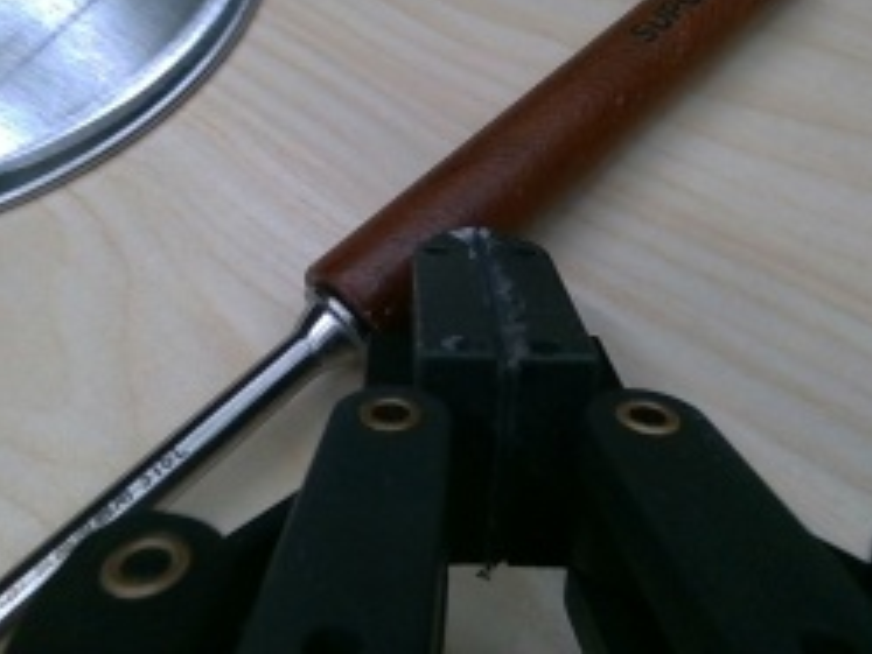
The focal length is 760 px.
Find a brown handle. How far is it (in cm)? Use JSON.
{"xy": [509, 173], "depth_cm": 9.7}
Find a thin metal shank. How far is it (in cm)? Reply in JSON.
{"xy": [323, 340], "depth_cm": 9.1}
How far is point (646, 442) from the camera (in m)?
0.065
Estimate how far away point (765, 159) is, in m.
0.133
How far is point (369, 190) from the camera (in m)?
0.132
